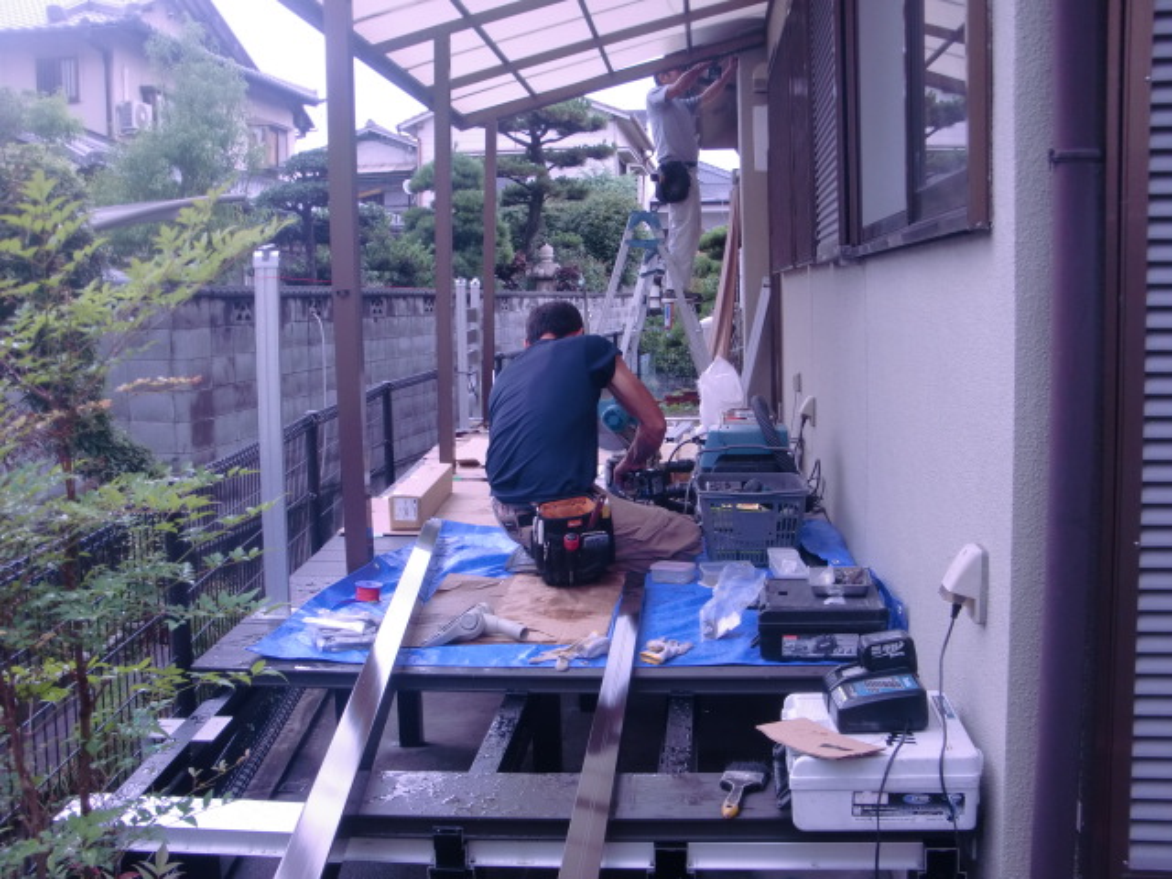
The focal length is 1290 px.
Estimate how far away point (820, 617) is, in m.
3.200
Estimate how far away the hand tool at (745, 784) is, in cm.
229.4
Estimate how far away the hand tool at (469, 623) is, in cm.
337.9
